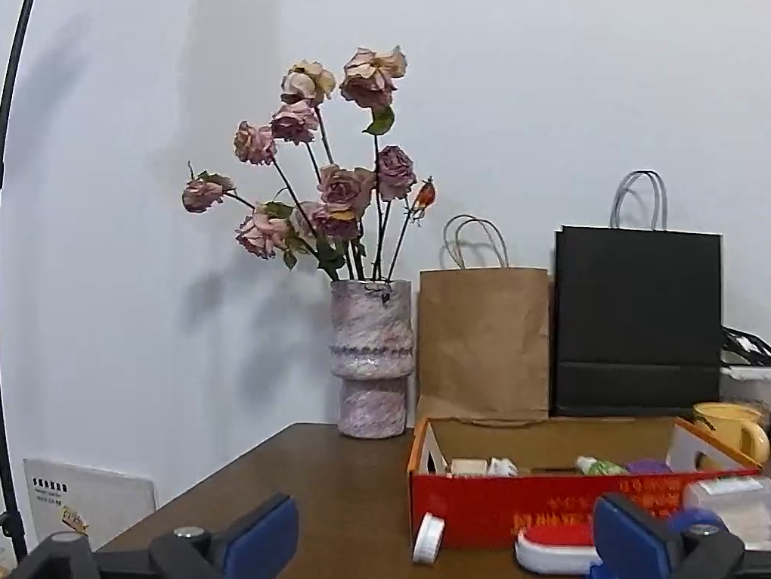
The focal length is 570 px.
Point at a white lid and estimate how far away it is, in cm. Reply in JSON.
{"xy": [428, 538], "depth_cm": 42.6}
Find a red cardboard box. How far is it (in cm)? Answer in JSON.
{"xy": [510, 508], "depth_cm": 46.4}
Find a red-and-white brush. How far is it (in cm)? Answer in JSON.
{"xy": [552, 551], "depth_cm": 41.3}
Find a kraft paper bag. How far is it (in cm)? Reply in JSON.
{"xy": [482, 341], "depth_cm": 85.8}
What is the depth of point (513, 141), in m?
0.882
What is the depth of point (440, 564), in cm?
44.4
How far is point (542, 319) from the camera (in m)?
0.843
